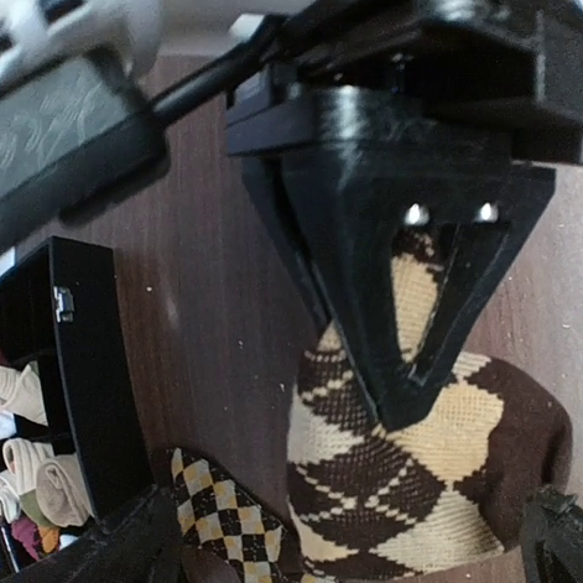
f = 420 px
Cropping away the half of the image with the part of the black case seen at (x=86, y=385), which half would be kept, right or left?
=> Right.
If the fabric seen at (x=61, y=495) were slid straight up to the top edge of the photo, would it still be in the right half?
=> No.
